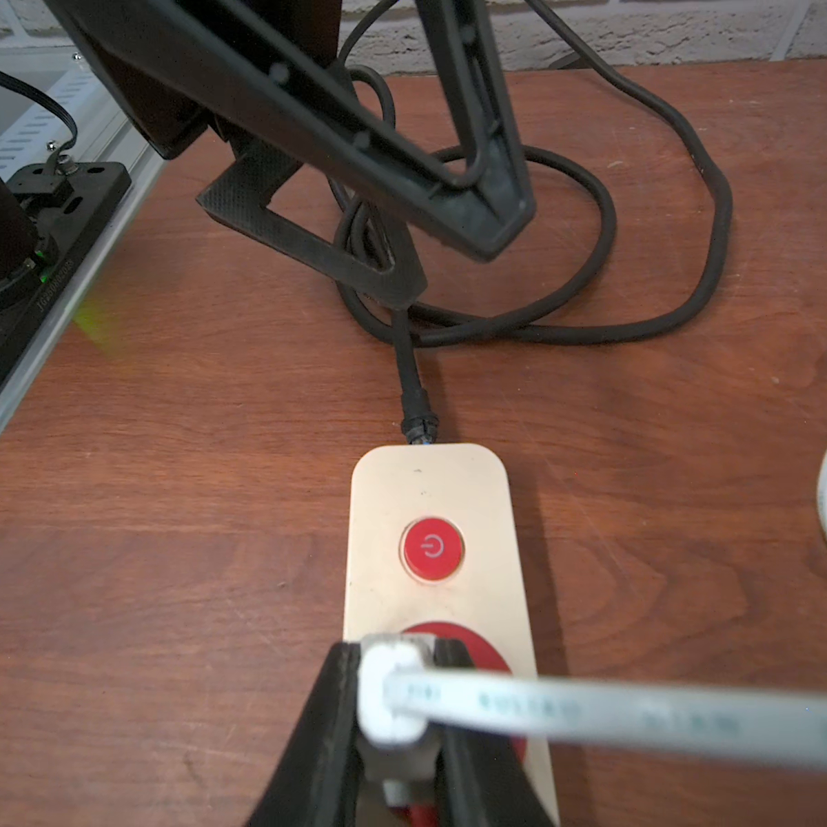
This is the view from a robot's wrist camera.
### Could you tell me the width of the button at pixel (434, 546)?
1.6 cm

### Range to the button at pixel (434, 546)?
12.5 cm

